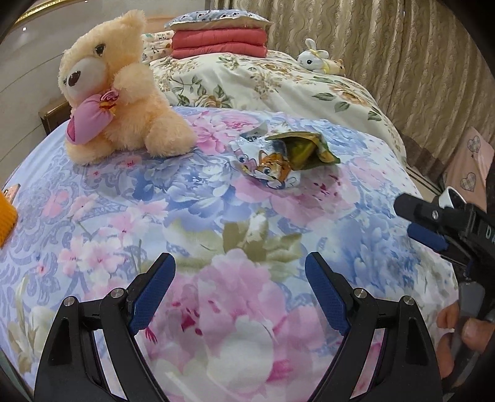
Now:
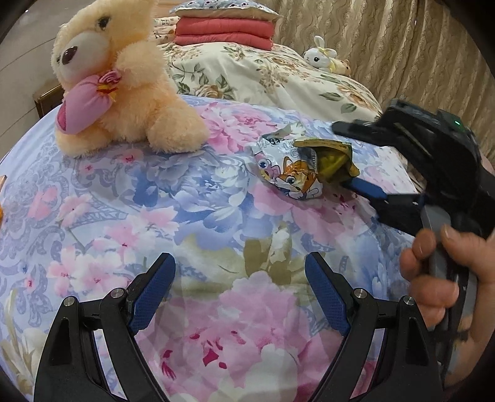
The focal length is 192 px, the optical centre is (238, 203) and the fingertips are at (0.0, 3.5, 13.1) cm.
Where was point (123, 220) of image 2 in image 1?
[123, 211]
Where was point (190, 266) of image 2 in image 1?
[175, 244]
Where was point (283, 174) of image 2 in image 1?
[259, 166]
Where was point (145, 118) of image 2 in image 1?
[142, 128]
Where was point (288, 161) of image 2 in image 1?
[263, 154]
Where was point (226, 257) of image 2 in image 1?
[207, 237]
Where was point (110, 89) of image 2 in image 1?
[110, 105]
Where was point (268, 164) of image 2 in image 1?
[246, 158]
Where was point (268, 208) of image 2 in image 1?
[248, 197]
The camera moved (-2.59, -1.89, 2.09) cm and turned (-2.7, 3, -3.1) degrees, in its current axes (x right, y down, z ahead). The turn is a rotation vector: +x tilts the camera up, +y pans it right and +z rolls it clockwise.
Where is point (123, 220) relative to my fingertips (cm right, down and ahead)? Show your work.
In image 1: (123, 211)
Lens distortion: large, but it mostly cancels out here
With the camera's turn undone = (123, 211) rotated by (2.7, -3, 3.1) degrees = (109, 195)
Disparity in y = 195 - 220 = -25 px
Pixels from centre = 195 - 203 = -8 px
Depth = (focal length · move down - pixels from centre · move ahead) / disparity = (192 · (-1.89) - (-8) · 2.09) / (-25) = (-362.88 - (-16.72)) / (-25) = -346.16 / (-25) = 13.8 cm
Right of the camera ≈ -9.6 cm
Down from the camera ≈ 1.4 cm
From the fingertips = (right, down, depth) - fingertips = (-9.6, 1.4, 13.8) - (0.0, 3.5, 13.1) = (-9.6, -2.1, 0.7) cm
Between the fingers? no
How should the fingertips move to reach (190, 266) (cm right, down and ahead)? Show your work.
In image 1: (175, 244)
Lens distortion: small
With the camera's turn undone = (175, 244) rotated by (2.7, -3, 3.1) degrees = (162, 232)
Disparity in y = 232 - 266 = -34 px
Pixels from centre = 232 - 203 = 29 px
Depth = (focal length · move down - pixels from centre · move ahead) / disparity = (192 · (-1.89) - 29 · 2.09) / (-34) = (-362.88 - 60.61) / (-34) = -423.49 / (-34) = 12.5 cm
Right of the camera ≈ -3.3 cm
Down from the camera ≈ 4.4 cm
From the fingertips = (right, down, depth) - fingertips = (-3.3, 4.4, 12.5) - (0.0, 3.5, 13.1) = (-3.3, 0.9, -0.6) cm
Between the fingers? maybe
